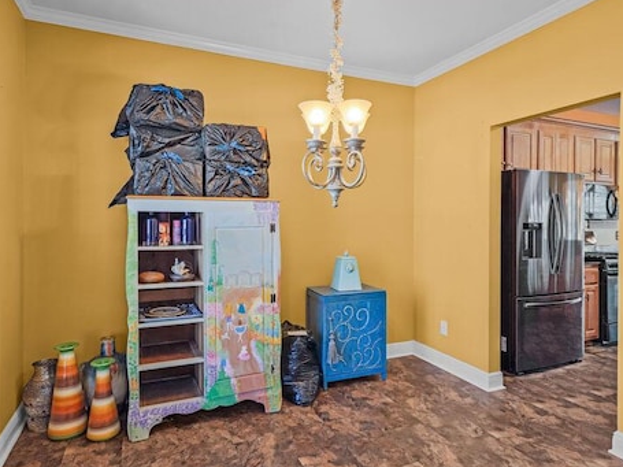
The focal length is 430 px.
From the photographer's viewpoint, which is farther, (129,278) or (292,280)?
(292,280)

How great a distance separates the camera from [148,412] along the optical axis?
2772mm

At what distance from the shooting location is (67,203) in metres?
3.14

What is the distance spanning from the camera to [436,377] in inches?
148

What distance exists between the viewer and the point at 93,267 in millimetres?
3222

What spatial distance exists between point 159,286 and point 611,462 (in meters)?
2.84

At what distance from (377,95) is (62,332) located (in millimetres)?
3312

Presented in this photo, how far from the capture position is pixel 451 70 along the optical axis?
3806 mm

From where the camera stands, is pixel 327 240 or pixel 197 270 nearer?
pixel 197 270

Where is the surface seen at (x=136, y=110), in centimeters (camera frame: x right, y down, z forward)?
(-109, -77, 269)

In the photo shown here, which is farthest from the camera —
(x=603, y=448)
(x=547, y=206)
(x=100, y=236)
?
(x=547, y=206)

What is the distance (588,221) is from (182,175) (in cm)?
480

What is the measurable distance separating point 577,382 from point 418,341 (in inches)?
54.4

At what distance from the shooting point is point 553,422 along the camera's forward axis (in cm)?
293

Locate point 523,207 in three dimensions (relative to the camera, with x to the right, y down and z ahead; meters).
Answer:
(1.87, -0.23, 3.74)

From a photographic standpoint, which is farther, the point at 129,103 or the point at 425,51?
the point at 425,51

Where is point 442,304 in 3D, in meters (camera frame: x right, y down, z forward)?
(1.23, 0.66, 4.02)

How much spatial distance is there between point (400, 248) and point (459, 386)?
1.39 meters

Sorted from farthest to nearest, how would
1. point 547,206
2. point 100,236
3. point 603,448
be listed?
point 547,206
point 100,236
point 603,448

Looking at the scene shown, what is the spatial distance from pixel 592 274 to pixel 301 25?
397 centimetres

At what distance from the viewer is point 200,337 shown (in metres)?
3.06

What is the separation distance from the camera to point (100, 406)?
9.10 feet

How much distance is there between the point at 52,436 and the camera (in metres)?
2.73
